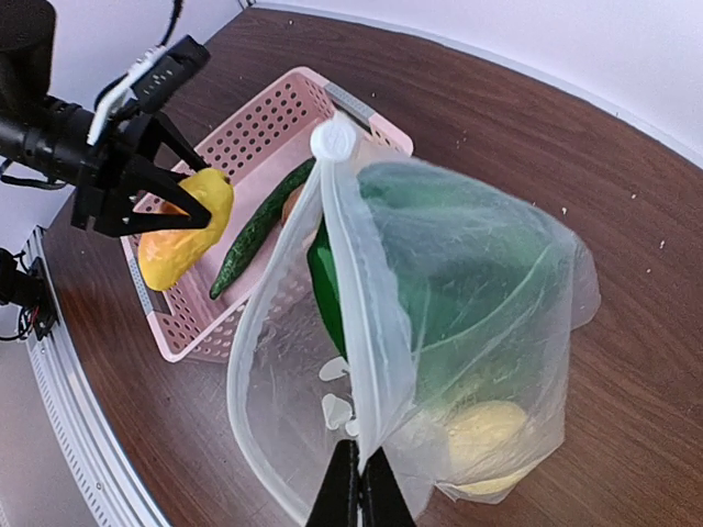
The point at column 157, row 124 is 19 cm above the table.
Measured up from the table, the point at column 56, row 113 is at 26 cm.
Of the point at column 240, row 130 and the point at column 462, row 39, the point at column 240, row 130 is higher.
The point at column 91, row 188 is 22 cm above the table.
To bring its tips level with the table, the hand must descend 23 cm.
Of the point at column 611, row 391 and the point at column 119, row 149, the point at column 611, row 391 is lower.
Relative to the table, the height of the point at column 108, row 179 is 21 cm.
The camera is 33 cm above the table.
